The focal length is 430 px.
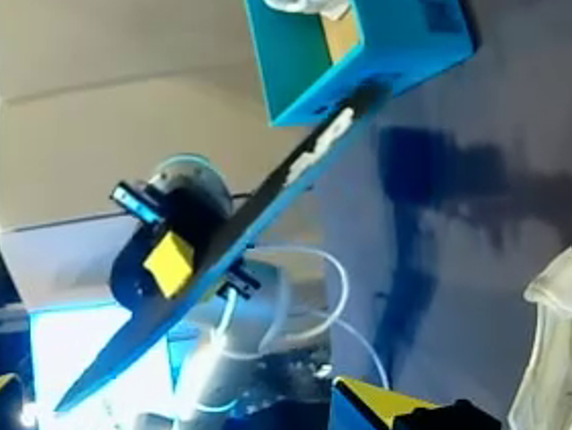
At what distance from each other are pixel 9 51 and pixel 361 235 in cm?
198.1

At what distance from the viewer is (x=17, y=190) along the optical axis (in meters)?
1.639

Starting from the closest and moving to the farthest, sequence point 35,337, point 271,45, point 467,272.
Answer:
point 467,272, point 271,45, point 35,337

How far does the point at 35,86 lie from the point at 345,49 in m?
1.754

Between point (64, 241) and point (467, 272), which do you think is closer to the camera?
point (467, 272)

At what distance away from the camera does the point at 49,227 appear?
1641 millimetres

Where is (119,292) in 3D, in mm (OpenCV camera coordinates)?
(-137, 65, 333)

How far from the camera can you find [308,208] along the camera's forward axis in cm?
201.5

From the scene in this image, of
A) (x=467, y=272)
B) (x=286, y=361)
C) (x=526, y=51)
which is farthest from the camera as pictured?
(x=286, y=361)

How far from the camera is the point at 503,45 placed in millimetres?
362

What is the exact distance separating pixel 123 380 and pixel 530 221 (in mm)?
1793

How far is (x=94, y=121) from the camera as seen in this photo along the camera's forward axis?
1.807m

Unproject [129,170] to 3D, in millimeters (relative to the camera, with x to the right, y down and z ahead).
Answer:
(-680, -201, 1779)

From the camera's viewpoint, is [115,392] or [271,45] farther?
[115,392]

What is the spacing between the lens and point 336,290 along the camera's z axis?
3.058ft

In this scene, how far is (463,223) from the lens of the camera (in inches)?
19.23

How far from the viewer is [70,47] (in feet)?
5.944

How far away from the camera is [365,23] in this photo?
1.191 ft

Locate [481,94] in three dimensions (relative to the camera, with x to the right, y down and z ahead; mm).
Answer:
(215, -125, 414)

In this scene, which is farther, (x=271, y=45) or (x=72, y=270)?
(x=72, y=270)

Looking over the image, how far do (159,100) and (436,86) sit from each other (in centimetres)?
164.7

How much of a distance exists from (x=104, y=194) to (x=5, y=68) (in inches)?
35.64

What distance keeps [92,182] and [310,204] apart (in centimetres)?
99.7
